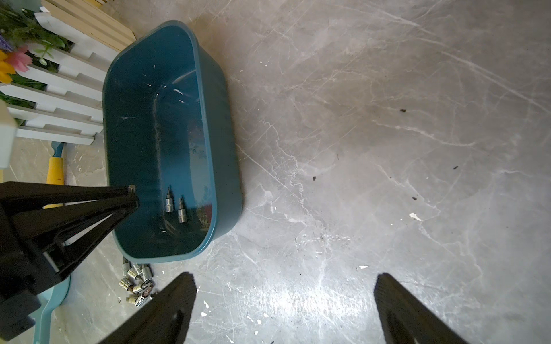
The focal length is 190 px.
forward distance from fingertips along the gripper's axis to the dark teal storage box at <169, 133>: 22.9 centimetres
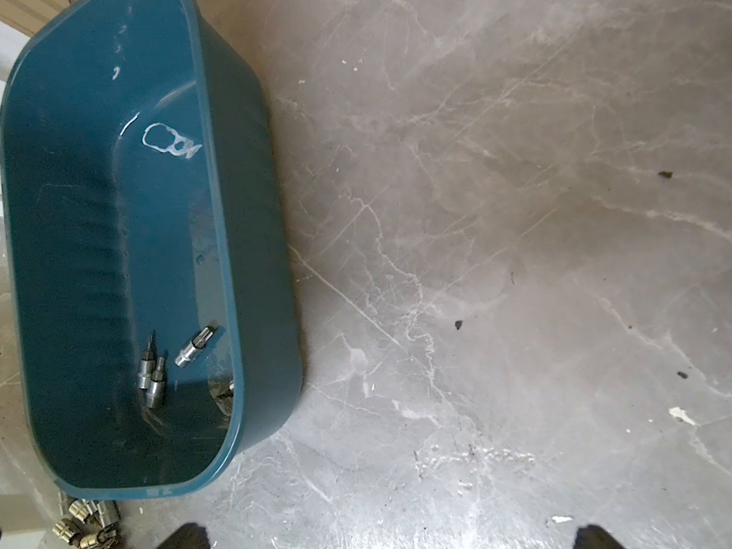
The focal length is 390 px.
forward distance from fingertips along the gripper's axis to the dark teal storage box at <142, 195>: 22.6 centimetres
